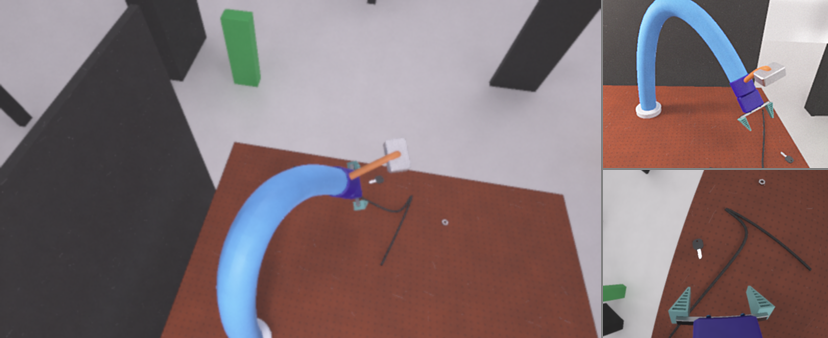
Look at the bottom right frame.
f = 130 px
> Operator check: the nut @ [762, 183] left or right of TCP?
right
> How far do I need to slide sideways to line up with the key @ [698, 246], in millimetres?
29 to the left
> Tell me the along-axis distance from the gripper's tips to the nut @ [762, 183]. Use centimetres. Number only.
16.3
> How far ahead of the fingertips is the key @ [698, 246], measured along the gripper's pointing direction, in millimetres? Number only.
131
